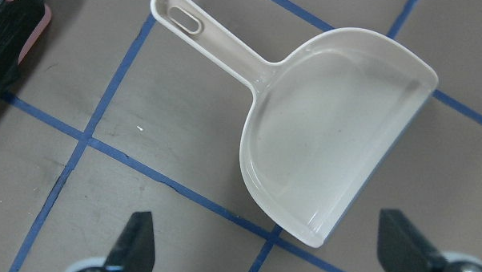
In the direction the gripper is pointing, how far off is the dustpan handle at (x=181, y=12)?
The dustpan handle at (x=181, y=12) lies ahead of the gripper tips, along the gripper axis, by 26.2 cm.
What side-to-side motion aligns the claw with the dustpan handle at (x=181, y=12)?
In the left-right direction, the dustpan handle at (x=181, y=12) is displaced from the claw by 7.8 cm to the left.
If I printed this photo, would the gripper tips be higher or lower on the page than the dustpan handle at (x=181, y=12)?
The gripper tips are lower in the photo.
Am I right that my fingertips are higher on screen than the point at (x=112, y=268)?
Yes.
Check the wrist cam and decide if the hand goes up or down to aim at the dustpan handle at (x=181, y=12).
Aiming the end effector at the dustpan handle at (x=181, y=12) requires, in the camera image, a move up.
